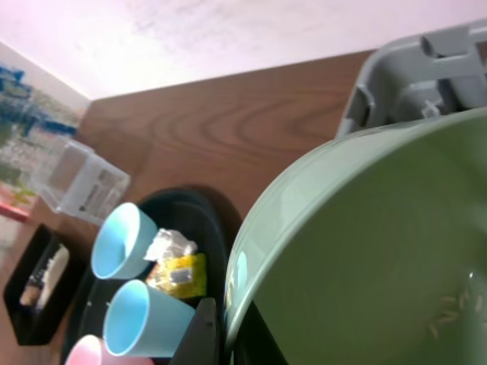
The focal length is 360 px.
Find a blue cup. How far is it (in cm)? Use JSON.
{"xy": [148, 317], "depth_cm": 34.4}
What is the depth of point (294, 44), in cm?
46.2
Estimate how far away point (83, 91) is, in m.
1.116
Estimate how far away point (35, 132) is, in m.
1.089
